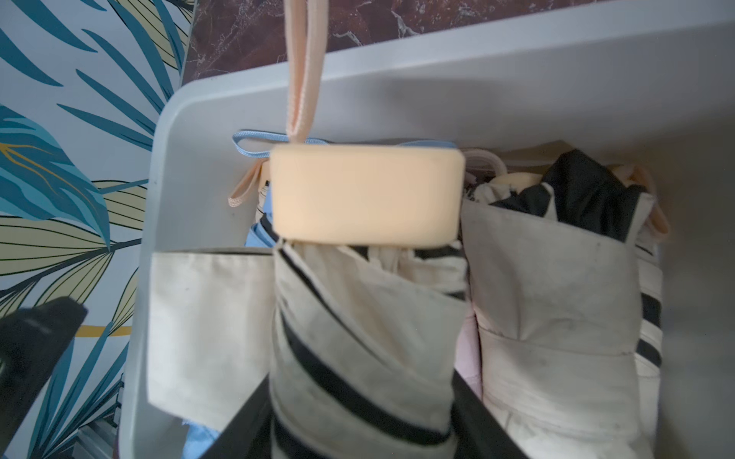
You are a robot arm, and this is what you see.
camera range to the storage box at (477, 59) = 9.3 cm
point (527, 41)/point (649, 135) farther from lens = point (649, 135)
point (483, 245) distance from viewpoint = 12.9 cm
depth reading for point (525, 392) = 11.4 cm
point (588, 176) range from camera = 12.3 cm
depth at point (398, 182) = 6.1 cm
